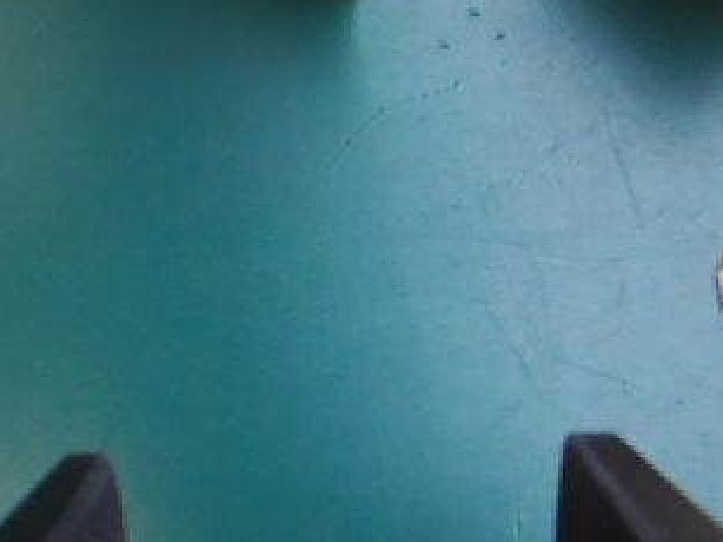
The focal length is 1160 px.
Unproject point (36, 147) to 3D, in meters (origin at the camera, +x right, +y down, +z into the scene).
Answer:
(-0.099, -0.038, 0.353)

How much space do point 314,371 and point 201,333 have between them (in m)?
0.035

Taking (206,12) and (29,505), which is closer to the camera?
(29,505)

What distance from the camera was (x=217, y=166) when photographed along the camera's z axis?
346 mm

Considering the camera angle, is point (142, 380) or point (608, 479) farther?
point (142, 380)

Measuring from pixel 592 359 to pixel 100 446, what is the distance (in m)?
0.140

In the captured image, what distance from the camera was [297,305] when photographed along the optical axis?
1.097ft

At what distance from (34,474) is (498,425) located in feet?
0.433

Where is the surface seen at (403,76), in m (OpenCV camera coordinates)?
(0.013, -0.058, 0.346)

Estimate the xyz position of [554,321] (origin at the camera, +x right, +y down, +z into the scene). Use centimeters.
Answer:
(5.4, 1.4, 32.6)

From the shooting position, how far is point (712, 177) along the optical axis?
1.082 ft

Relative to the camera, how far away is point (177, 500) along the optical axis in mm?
327

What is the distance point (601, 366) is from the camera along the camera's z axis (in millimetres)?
322

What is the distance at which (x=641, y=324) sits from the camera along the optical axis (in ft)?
1.062

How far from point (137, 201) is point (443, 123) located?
0.094 metres

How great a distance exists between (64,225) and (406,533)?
0.442 ft

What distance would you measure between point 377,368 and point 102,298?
0.276 ft

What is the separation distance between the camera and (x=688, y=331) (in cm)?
32.2

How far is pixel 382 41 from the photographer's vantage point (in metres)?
0.348

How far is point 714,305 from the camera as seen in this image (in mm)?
323

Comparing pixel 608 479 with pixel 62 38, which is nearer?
pixel 608 479
